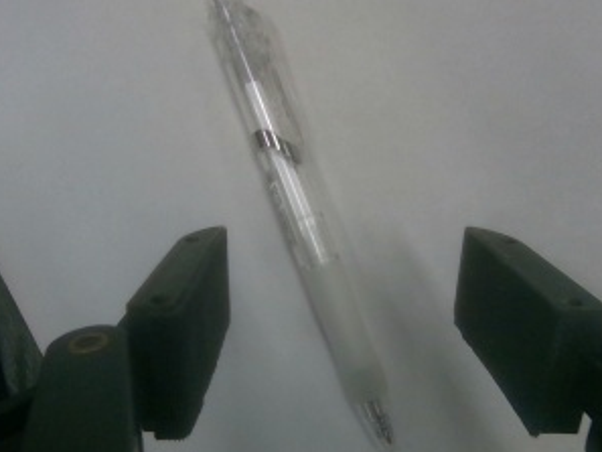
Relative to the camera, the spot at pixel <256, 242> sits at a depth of 13.5 cm.
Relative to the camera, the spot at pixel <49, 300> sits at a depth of 14.0 cm.
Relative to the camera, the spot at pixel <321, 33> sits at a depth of 14.1 cm.
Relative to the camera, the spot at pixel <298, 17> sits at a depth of 14.3 cm.
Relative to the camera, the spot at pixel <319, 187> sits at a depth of 13.6 cm.
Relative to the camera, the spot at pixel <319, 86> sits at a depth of 13.9 cm.
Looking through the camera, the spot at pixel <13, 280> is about 14.1 cm away.
